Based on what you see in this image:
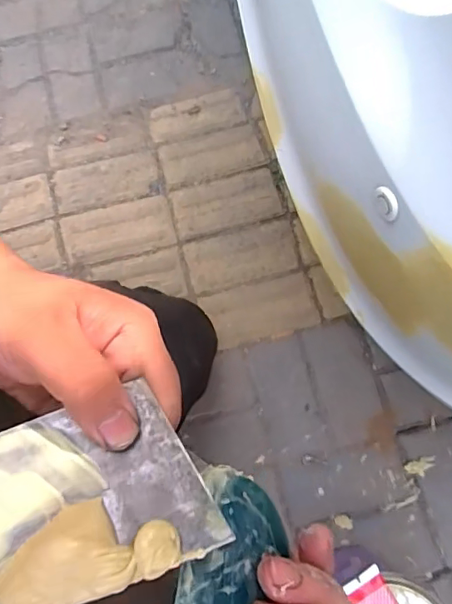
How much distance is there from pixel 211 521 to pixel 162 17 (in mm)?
1083

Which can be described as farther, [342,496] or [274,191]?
[274,191]

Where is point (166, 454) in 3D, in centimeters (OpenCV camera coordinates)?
(-2.6, 6.1, 21.0)

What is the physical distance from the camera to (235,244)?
0.915 meters

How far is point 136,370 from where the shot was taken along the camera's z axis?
22.6cm

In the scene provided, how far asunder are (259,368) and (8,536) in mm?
684

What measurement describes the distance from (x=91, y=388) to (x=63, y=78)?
0.969 meters

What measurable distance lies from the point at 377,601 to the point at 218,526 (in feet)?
1.860

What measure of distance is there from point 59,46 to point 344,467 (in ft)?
3.192

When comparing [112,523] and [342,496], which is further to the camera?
[342,496]

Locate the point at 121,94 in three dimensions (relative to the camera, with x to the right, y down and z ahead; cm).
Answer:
(-21.8, -42.1, 99.0)

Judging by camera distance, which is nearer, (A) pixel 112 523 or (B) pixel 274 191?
(A) pixel 112 523

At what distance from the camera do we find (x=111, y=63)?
996 millimetres

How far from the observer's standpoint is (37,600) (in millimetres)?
180

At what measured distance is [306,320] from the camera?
0.902 meters

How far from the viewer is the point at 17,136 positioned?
3.121 ft

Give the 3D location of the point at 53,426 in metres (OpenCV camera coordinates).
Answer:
(-0.077, 0.053, 0.221)

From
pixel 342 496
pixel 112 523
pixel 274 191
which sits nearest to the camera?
pixel 112 523

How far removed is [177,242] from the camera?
90.4cm

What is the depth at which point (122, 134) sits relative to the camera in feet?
3.169

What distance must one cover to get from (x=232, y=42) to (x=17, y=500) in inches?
41.19

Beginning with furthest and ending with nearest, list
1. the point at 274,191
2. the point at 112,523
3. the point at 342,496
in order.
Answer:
the point at 274,191 → the point at 342,496 → the point at 112,523

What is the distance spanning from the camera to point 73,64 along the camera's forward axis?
992 millimetres
